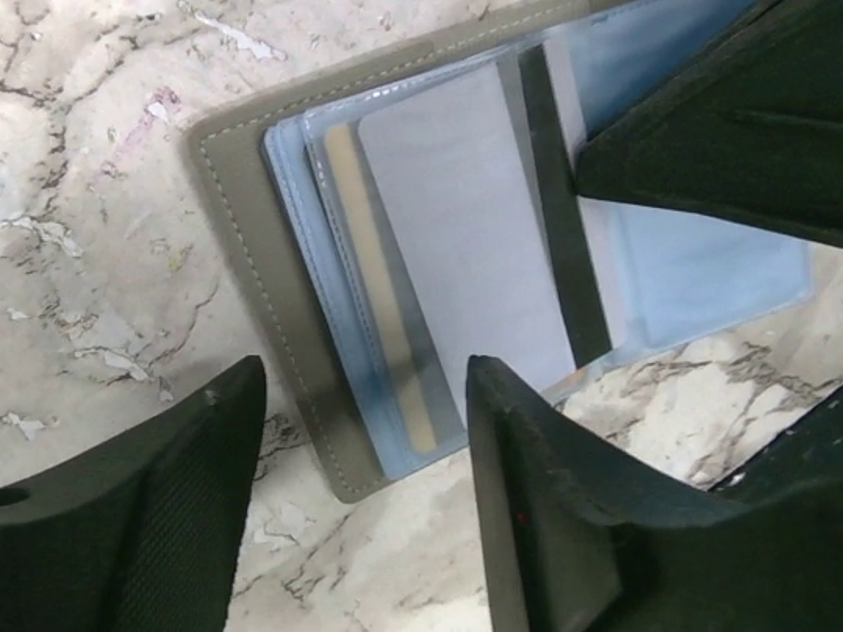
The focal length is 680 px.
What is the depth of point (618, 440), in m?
0.213
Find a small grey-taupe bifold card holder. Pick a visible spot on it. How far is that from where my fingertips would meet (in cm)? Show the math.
Where the fingertips would meet: pixel (365, 370), depth ≈ 14.9 cm
Small grey-taupe bifold card holder: pixel (423, 252), depth ≈ 16.5 cm
Forward = object depth - fingertip depth = 16.5 - 14.9 = 1.6 cm
Right of the fingertips ≈ 1.3 cm
Down from the fingertips ≈ -2.6 cm
Straight-line distance = √(forward² + right² + down²) = √(1.6² + 1.3² + (-2.6)²) = 3.3 cm
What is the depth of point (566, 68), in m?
0.164
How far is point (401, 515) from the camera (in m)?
0.191
